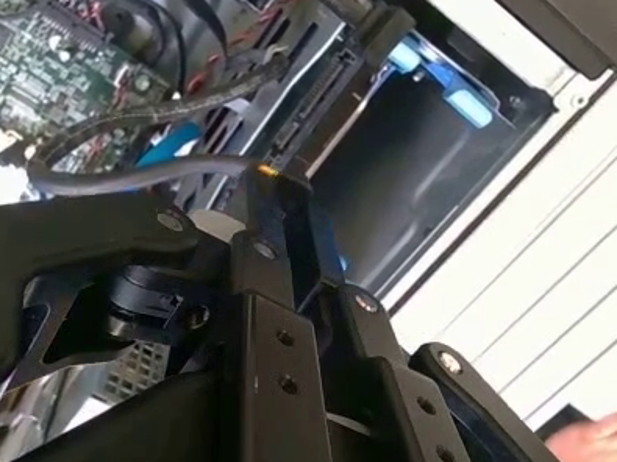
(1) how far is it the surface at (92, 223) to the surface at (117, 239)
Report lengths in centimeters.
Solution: 0.5 cm
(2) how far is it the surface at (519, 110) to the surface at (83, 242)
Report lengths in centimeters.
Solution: 15.7 cm
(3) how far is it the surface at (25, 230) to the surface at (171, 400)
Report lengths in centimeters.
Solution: 3.3 cm
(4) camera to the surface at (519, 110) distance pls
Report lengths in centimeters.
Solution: 20.5 cm
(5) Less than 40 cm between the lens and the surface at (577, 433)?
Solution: no
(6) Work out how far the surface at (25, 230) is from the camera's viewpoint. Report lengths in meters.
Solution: 0.087 m
